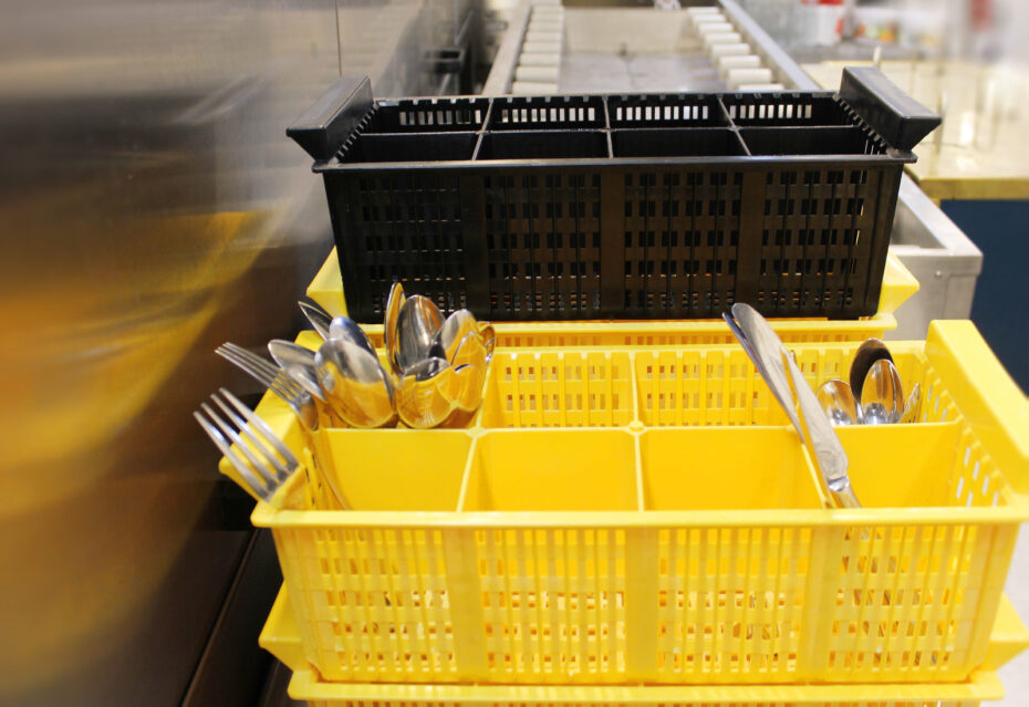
[request] I need the width of the stainless steel fork near [248, 444]. [mm]
[reply] Around 30 millimeters
[request] Measured side to side, is the black crate handle grip near [886, 106] larger than 50 millimeters? Answer yes or no.
[reply] No
[request] Looking at the cutlery near [806, 397], how wide is it, in mm?
[reply] Around 19 millimeters
[request] which one closer to camera, the black crate handle grip near [886, 106] or the stainless steel fork near [248, 444]?
[reply] The stainless steel fork
[request] Is it the cutlery near [806, 397] or the black plastic crate near [615, 201] that's farther from the camera?
[reply] The black plastic crate
